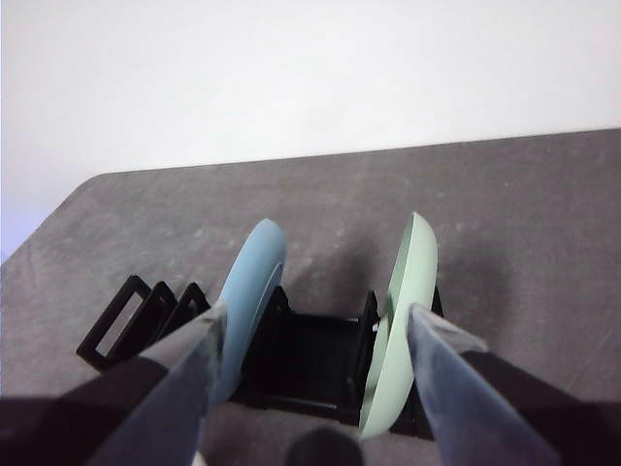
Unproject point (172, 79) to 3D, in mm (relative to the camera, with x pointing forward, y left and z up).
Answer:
(780, 259, 271)

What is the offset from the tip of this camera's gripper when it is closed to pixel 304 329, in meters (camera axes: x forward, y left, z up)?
(0.389, 0.017, -0.091)

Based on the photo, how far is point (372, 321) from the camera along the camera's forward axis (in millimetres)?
463

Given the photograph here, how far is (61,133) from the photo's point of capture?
961mm

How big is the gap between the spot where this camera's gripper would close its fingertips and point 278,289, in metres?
0.363

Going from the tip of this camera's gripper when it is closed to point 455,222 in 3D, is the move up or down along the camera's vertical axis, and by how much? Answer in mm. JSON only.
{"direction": "up", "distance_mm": 38}

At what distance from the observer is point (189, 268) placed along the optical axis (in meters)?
0.677

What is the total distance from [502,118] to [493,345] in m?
0.370

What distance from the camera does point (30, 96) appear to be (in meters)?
0.906

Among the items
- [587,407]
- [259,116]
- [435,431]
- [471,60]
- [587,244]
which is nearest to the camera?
[587,407]

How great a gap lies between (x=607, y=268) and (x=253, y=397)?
0.399 meters

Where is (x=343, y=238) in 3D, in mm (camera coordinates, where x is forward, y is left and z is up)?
(627, -36, -9)

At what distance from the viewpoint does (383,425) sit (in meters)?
0.324

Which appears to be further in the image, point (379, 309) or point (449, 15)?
point (449, 15)

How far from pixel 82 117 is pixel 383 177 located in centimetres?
64.4

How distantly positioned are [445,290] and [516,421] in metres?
0.449

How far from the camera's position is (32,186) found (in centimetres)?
113.4

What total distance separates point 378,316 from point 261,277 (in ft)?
0.544

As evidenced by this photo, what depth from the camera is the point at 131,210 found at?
2.812 ft

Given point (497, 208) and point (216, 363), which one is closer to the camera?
point (216, 363)

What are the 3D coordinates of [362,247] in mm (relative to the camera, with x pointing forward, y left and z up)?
(602, -61, -21)

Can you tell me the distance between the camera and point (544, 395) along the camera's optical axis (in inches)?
3.22

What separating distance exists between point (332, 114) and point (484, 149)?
0.251 metres

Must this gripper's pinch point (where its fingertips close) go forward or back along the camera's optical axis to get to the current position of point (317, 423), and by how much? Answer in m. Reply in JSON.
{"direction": "forward", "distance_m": 0.308}

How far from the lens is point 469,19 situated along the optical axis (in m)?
0.578

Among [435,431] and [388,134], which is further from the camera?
[388,134]

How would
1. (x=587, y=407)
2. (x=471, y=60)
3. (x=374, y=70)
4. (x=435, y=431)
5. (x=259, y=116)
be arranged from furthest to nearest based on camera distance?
(x=259, y=116) > (x=374, y=70) > (x=471, y=60) > (x=435, y=431) > (x=587, y=407)
